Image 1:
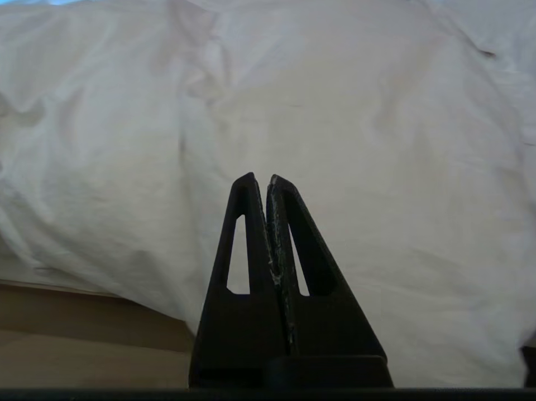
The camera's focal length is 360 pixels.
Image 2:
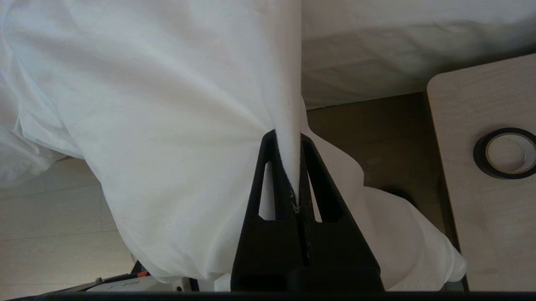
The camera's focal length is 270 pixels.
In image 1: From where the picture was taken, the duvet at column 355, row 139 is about 32.8 centimeters away.
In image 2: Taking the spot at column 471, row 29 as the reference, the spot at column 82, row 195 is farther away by 83.1 centimeters.
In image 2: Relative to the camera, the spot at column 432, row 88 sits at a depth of 33.3 centimeters.
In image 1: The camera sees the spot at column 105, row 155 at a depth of 35.7 centimeters.
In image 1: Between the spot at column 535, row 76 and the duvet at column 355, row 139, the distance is 35.6 centimeters.
